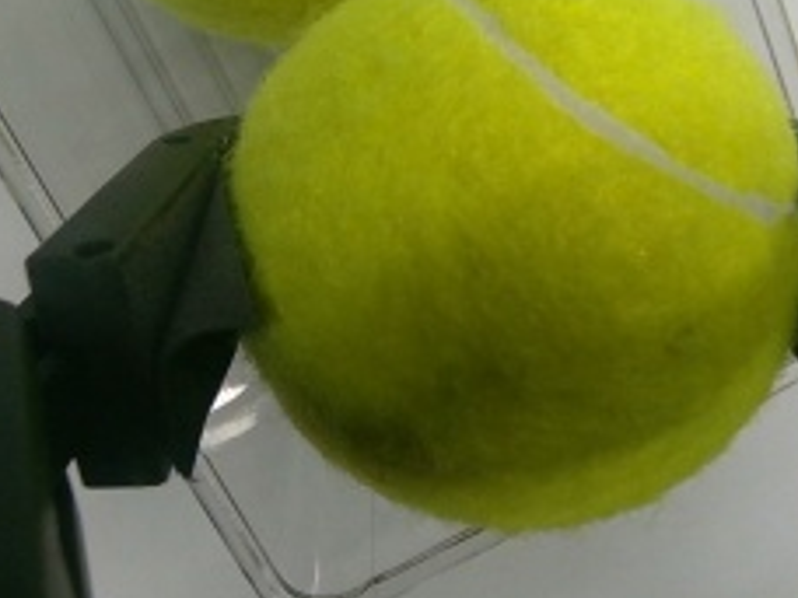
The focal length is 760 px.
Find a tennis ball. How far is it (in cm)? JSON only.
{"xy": [516, 166], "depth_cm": 7.0}
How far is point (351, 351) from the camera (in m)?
0.077
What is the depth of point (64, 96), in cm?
15.4
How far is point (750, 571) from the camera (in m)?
0.210
